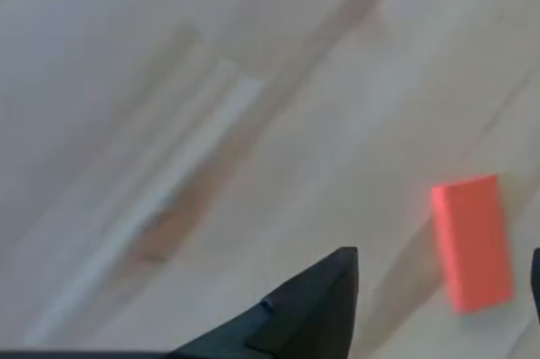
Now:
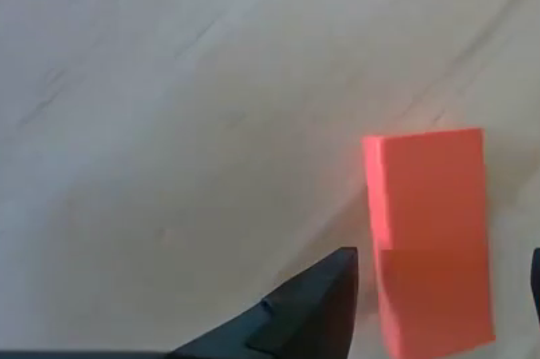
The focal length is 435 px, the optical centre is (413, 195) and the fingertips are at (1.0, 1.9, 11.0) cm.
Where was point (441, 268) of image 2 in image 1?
[481, 258]
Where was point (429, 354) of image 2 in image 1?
[477, 306]
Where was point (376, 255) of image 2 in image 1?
[442, 254]
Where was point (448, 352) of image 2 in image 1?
[488, 305]
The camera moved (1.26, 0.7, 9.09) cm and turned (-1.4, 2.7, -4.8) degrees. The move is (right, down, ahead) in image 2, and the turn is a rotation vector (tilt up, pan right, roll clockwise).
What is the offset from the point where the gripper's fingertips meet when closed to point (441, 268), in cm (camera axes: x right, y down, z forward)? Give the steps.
Same point in image 1: (481, 258)
Lens distortion: small
Without the rotation = (481, 258) rotated by (1.4, -2.7, 4.8) degrees = (455, 251)
Disparity in y = 251 - 268 = -17 px
Pixels from centre = 251 - 195 = 56 px
Depth = (focal length × move down - pixels from centre × move ahead) / disparity = (435 × 0.7 - 56 × 9.09) / (-17) = (304.5 - 509.04) / (-17) = -204.54 / (-17) = 12.0 cm
Right of the camera = (x - centre x) × depth / focal length = (441 - 413) × 12.0 / 435 = 0.8 cm
Down from the camera = (y - centre y) × depth / focal length = (268 - 195) × 12.0 / 435 = 2.0 cm
Offset = (right, down, depth) - fingertips = (0.8, 2.0, 12.0) - (1.0, 1.9, 11.0) = (-0.2, 0.1, 1.0) cm
Between the fingers? maybe
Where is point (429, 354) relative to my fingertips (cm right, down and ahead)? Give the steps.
Same point in image 1: (477, 306)
Lens distortion: small
Without the rotation = (477, 306) rotated by (1.4, -2.7, 4.8) degrees = (447, 298)
Disparity in y = 298 - 354 = -56 px
Pixels from centre = 298 - 195 = 103 px
Depth = (focal length × move down - pixels from centre × move ahead) / disparity = (435 × 0.7 - 103 × 9.09) / (-56) = (304.5 - 936.27) / (-56) = -631.77 / (-56) = 11.3 cm
Right of the camera = (x - centre x) × depth / focal length = (429 - 413) × 11.3 / 435 = 0.4 cm
Down from the camera = (y - centre y) × depth / focal length = (354 - 195) × 11.3 / 435 = 4.1 cm
Offset = (right, down, depth) - fingertips = (0.4, 4.1, 11.3) - (1.0, 1.9, 11.0) = (-0.6, 2.2, 0.3) cm
Between the fingers? no
